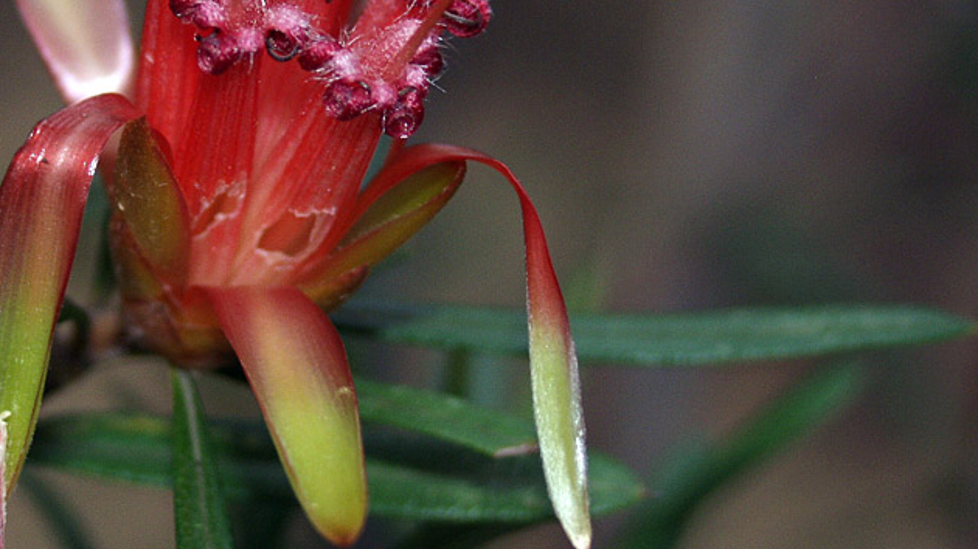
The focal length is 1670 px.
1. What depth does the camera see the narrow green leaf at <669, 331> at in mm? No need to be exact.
98 millimetres
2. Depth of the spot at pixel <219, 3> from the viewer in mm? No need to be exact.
82 millimetres
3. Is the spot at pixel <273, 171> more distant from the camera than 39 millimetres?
yes
